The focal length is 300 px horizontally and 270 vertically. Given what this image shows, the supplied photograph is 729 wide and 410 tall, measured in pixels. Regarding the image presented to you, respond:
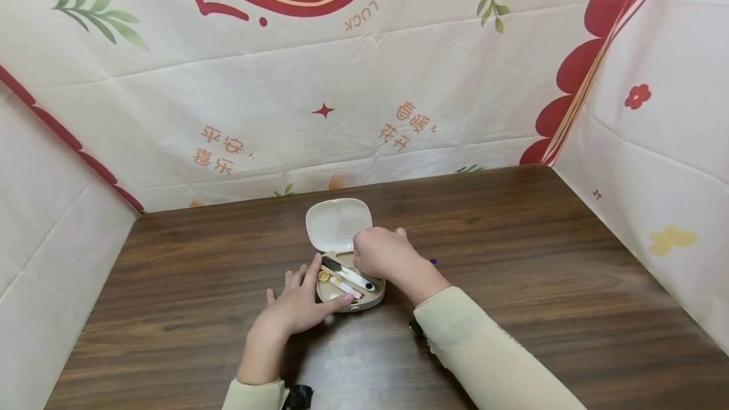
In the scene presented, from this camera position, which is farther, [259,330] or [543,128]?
[543,128]

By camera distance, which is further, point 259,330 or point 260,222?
point 260,222

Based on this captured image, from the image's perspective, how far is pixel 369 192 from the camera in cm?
71.4

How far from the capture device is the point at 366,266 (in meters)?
0.430

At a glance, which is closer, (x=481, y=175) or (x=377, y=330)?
(x=377, y=330)

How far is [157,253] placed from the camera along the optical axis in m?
0.604

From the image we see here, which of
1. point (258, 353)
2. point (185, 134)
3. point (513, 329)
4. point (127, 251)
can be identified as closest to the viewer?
point (258, 353)

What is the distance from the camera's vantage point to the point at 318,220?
527mm

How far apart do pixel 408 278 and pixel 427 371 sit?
0.594 ft

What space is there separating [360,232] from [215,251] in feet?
1.128

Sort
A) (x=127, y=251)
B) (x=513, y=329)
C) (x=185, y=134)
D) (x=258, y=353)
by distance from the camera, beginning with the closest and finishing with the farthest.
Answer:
1. (x=258, y=353)
2. (x=513, y=329)
3. (x=185, y=134)
4. (x=127, y=251)

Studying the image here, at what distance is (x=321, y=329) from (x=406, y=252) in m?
0.221

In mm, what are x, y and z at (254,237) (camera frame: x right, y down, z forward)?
(-238, 78, 630)

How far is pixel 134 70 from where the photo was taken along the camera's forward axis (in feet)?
1.412

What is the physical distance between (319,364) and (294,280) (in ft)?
0.488

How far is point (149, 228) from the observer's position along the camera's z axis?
0.663m

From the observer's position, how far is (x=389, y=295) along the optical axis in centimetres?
51.9

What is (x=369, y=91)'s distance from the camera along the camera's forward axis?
0.559m

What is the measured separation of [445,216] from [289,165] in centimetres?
35.4

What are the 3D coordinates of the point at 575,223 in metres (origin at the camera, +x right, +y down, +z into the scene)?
(0.410, 0.040, 0.624)

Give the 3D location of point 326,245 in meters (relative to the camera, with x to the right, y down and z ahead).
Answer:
(-0.070, 0.081, 0.545)

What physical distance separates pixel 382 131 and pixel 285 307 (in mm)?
419

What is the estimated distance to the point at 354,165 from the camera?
2.231ft
